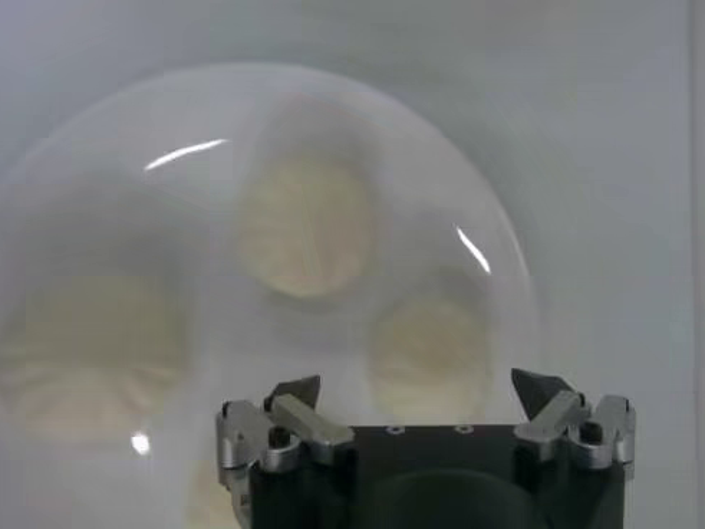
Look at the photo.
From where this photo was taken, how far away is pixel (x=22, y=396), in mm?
It's roughly 247 millimetres from the lens.
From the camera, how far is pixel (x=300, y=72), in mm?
Pixel (x=300, y=72) sits about 287 millimetres away.
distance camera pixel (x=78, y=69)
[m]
Approximately 0.270 metres.
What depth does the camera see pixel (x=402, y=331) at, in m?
I'd say 0.300 metres.
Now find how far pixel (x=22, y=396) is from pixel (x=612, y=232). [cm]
The distance is about 39.1 centimetres.
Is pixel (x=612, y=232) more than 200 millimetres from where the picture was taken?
yes
